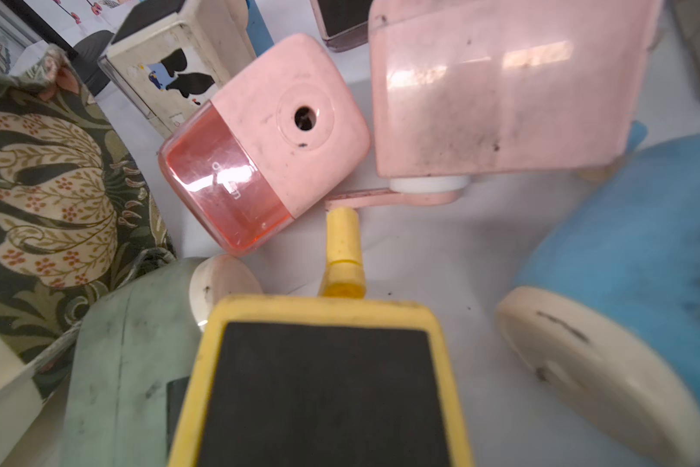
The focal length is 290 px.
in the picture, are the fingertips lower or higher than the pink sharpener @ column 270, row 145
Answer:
lower
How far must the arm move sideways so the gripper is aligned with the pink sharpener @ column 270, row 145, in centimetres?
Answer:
left by 1.6
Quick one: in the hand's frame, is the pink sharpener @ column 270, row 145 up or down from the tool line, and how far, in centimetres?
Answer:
up by 7.1
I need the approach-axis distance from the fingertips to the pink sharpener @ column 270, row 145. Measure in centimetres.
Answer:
5.1
